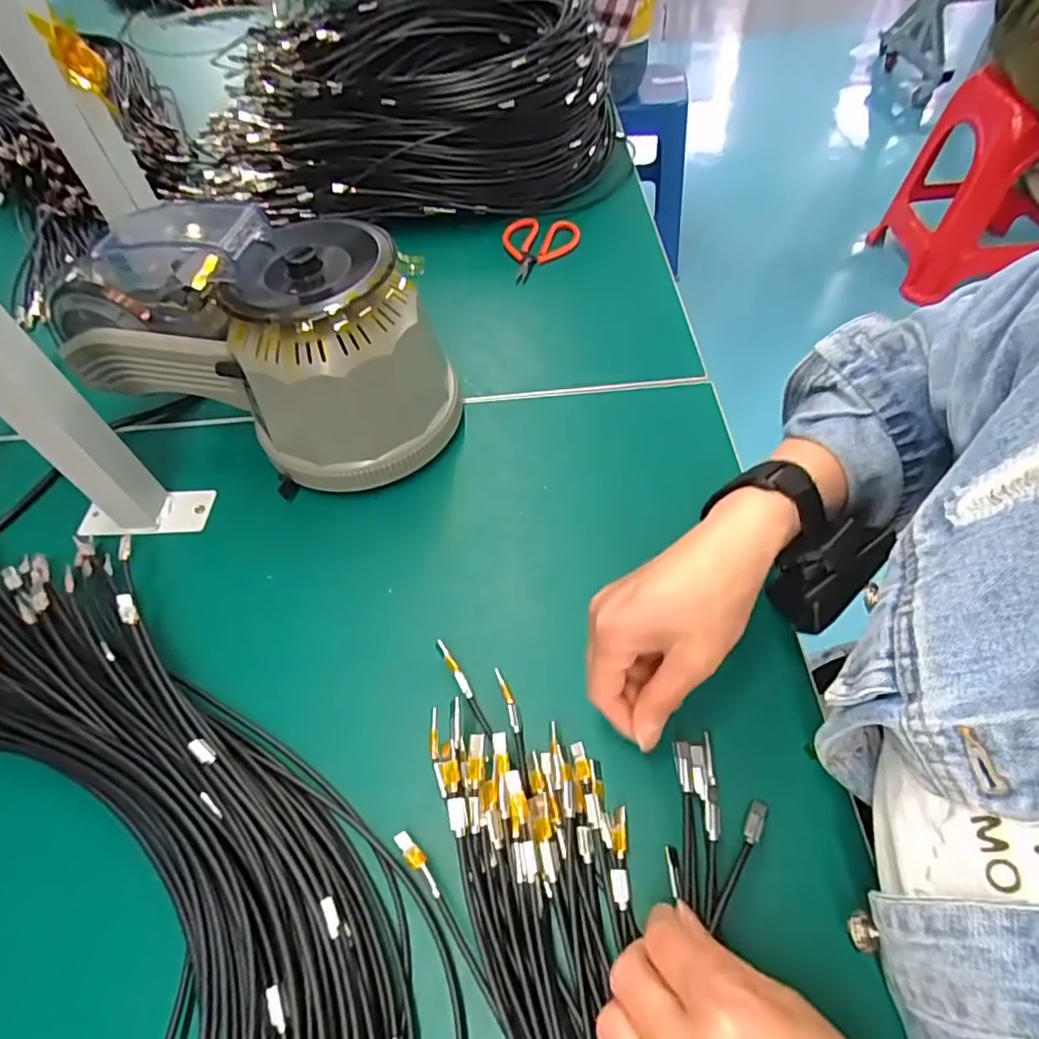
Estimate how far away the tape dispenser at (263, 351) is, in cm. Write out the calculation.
Endpoints: (96, 244), (462, 418)
Real span: about 30.6 cm
Span in the image = sqrt((462 - 96)^2 + (418 - 244)^2) = 405 px
Focal length: about 580 px
Depth = focal length * real span / span in the image = 580 * 30.6 / 405 = 43.8 cm
